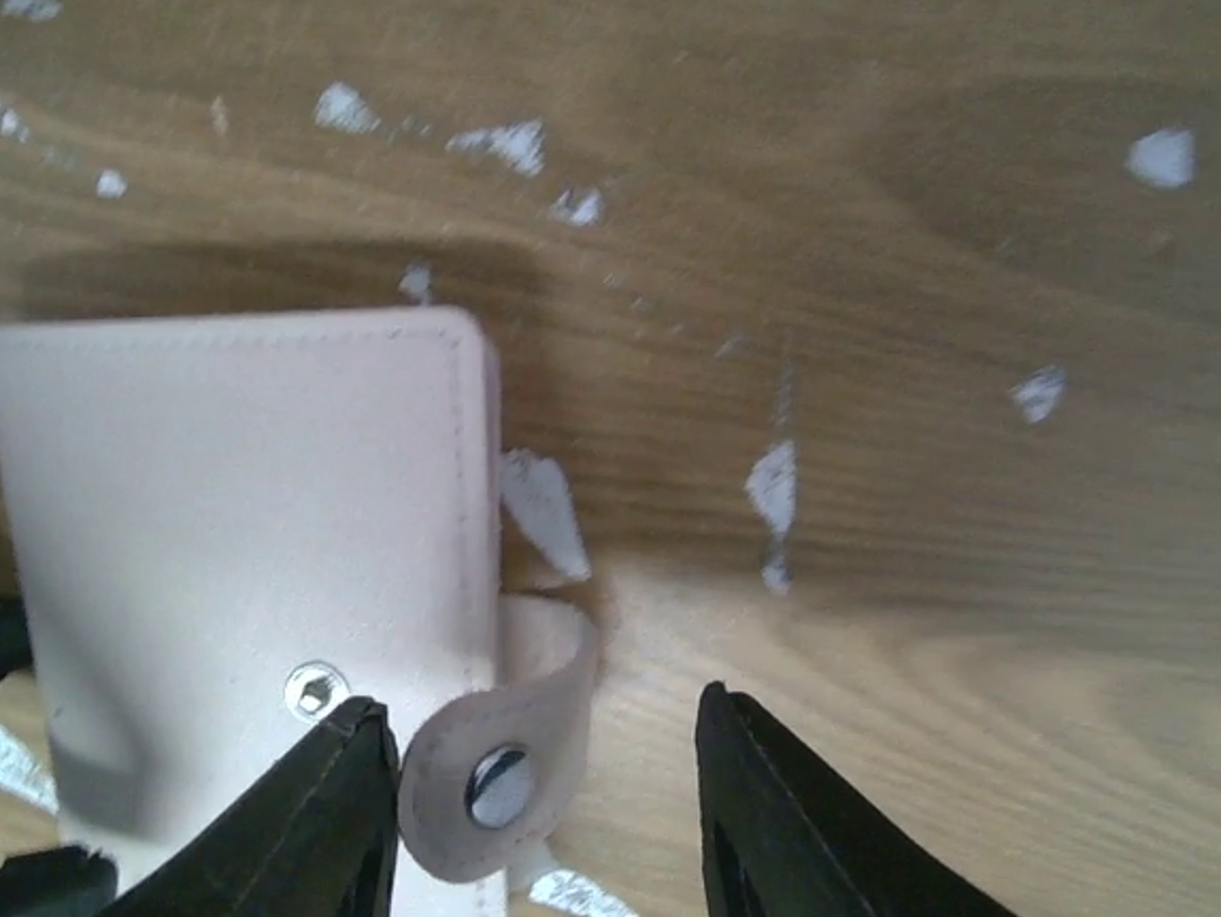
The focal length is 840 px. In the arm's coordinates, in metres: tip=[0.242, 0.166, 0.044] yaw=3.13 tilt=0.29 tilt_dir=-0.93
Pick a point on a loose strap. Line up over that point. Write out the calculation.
Loose strap: pixel (522, 720)
Going straight down, the gripper lands at: (547, 742)
Error right in the picture ≈ -0.003 m
Error up in the picture ≈ 0.003 m
Picture right, in the arm's axes = (cos(yaw), sin(yaw)) = (cos(3.13), sin(3.13)) = (-1.000, 0.012)
Picture up, in the arm's axes = (-sin(yaw), cos(yaw)) = (-0.012, -1.000)
Move = error right × picture right + error up × picture up = -0.003 × (-1.000, 0.012) + 0.003 × (-0.012, -1.000) = (0.003, -0.003) m
New position = tip + move = (0.242, 0.166) + (0.003, -0.003) = (0.245, 0.163) m
Length of the move = √(0.003² + (-0.003)²) = 0.004 m
Lined up to begin with (within 0.02 m)? 0.004 < 0.02, so yes
